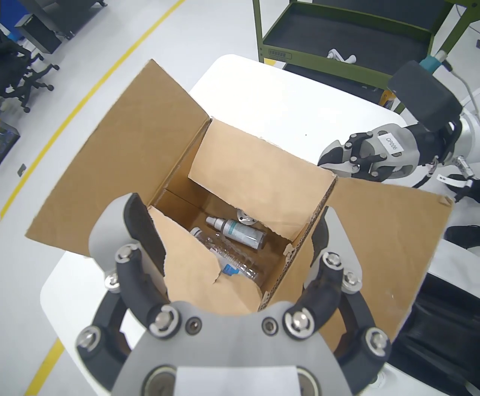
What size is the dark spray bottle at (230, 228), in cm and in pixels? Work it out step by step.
Real size ≈ 14.1 cm
Opposite edges: (206, 218), (264, 242)
Apparent size = sqrt((264 - 206)^2 + (242 - 218)^2) = 63 px
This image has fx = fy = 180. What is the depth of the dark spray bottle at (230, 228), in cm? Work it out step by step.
Distance from the camera = focal length * real size / apparent size = 180 * 14.1 / 63 = 40.3 cm
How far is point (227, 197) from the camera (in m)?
0.311
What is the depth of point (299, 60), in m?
0.732
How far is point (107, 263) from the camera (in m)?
0.079
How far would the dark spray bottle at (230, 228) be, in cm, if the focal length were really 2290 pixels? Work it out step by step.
Distance from the camera = focal length * real size / apparent size = 2290 * 14.1 / 63 = 512.5 cm
